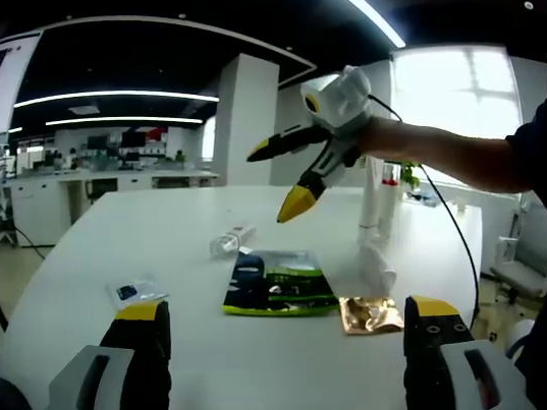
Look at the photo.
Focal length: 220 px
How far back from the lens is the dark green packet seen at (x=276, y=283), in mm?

246 mm

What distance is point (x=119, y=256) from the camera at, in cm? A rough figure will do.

26 cm

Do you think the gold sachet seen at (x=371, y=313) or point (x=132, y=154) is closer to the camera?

the gold sachet seen at (x=371, y=313)

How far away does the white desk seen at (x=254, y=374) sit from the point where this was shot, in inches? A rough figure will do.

5 in

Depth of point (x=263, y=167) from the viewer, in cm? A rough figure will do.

310 cm

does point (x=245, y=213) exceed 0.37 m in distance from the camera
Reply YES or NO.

YES

